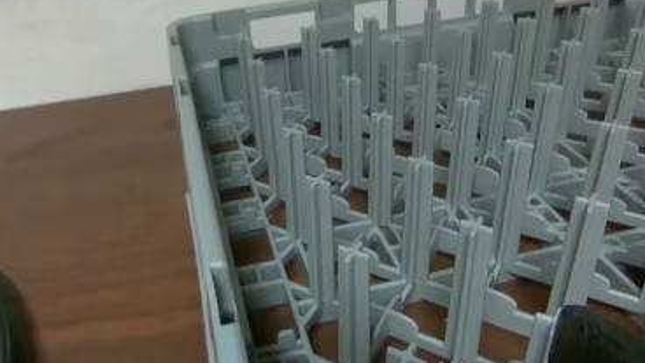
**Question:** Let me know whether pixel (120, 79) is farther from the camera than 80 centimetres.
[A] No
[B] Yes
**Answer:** [A] No

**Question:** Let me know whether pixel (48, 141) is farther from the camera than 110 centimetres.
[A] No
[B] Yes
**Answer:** [A] No

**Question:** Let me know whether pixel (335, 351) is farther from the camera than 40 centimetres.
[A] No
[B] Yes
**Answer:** [A] No

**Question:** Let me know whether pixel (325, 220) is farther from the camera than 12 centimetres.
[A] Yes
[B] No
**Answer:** [A] Yes

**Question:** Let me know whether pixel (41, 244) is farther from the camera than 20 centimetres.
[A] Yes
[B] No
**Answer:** [A] Yes

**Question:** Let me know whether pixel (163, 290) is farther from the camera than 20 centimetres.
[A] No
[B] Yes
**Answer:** [B] Yes

